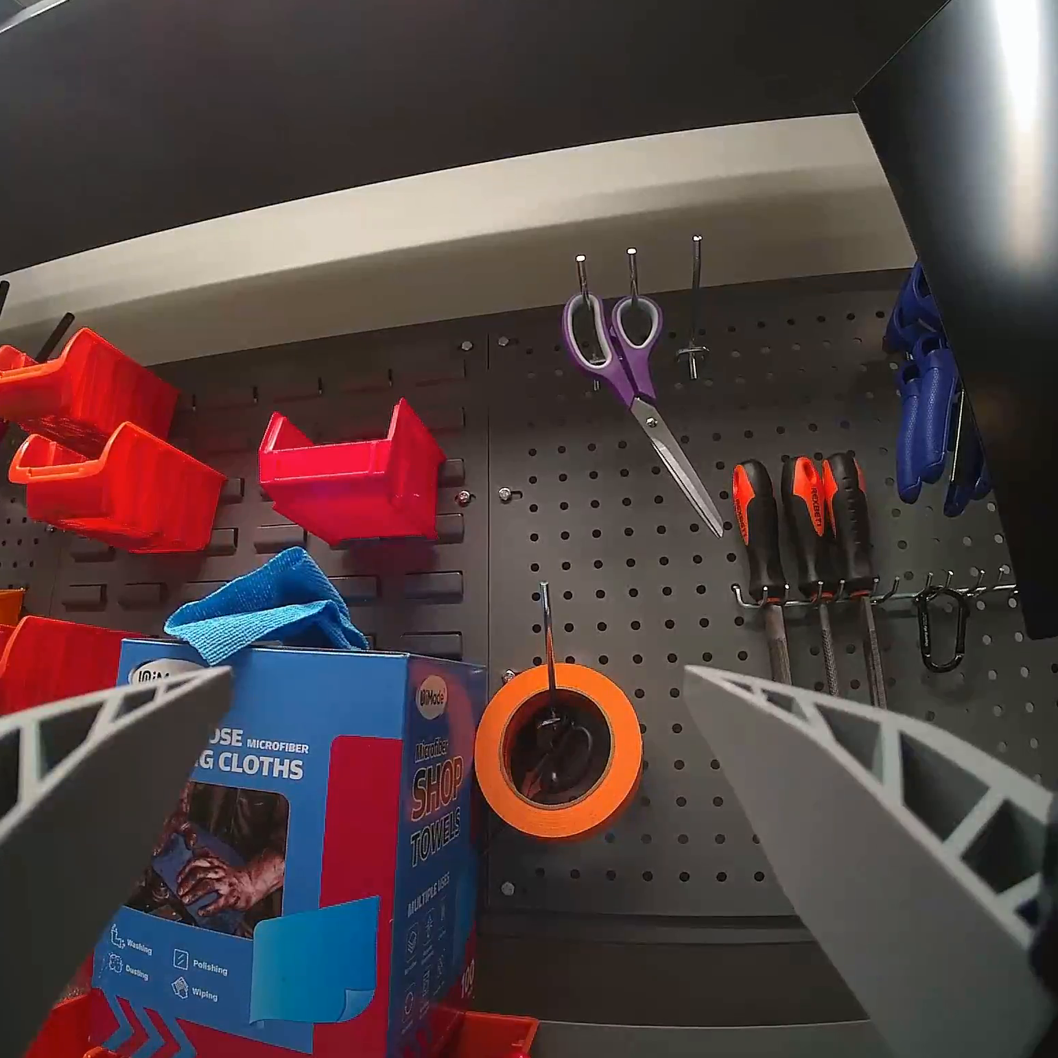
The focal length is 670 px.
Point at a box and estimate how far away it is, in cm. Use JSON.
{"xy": [284, 959], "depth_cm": 30.4}
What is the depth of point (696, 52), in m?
0.55
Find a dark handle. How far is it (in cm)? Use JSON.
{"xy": [754, 501], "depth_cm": 47.8}
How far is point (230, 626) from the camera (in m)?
0.36
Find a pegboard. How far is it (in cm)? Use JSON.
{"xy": [589, 520], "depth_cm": 54.1}
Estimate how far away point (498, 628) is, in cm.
53.0
